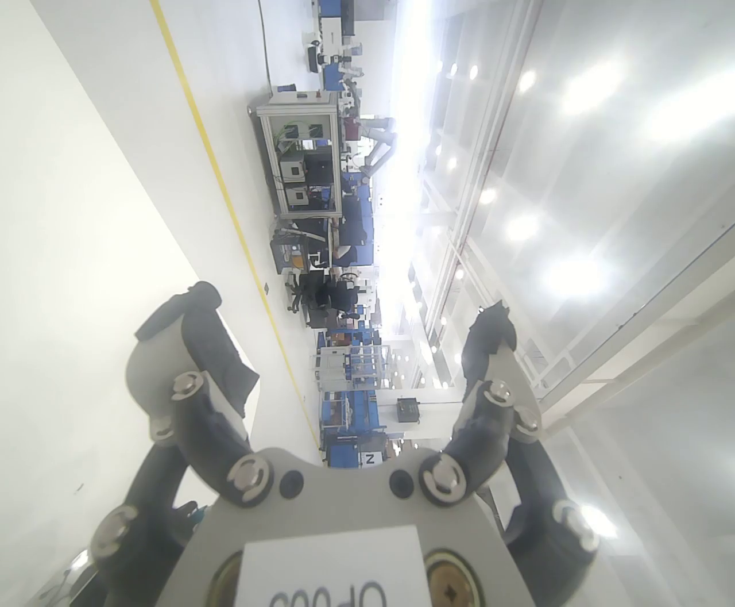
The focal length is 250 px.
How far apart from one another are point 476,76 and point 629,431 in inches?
234.39

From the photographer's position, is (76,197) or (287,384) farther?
(287,384)

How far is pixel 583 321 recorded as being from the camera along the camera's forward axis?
3.372m

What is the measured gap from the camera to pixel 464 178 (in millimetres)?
5065

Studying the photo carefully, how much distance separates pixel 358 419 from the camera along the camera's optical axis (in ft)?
18.428

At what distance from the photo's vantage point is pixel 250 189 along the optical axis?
2352mm

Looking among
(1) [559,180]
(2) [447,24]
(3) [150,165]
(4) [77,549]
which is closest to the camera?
(4) [77,549]

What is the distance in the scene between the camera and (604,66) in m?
2.737

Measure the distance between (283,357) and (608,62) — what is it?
4.849m

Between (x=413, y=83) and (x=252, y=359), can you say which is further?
(x=413, y=83)

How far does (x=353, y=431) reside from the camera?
5499mm

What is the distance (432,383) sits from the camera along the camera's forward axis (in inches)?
252.99

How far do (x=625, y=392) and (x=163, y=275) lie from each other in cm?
494.3

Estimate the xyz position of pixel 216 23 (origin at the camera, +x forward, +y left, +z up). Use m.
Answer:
(1.832, 0.980, 1.991)

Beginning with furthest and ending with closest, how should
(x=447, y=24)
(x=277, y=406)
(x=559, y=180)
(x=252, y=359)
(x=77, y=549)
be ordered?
(x=447, y=24)
(x=559, y=180)
(x=277, y=406)
(x=252, y=359)
(x=77, y=549)

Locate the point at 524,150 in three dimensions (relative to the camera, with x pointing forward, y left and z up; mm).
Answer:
(3928, -2624, 2310)

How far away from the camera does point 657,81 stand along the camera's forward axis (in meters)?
2.317

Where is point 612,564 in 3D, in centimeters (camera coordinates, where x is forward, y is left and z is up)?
(342.4, -347.7, -351.3)

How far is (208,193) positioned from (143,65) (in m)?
0.644

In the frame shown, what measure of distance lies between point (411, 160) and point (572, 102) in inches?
130.17

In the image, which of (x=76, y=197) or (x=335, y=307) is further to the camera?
(x=335, y=307)

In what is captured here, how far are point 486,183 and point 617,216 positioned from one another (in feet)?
7.995

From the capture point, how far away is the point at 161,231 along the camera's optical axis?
17.81 inches
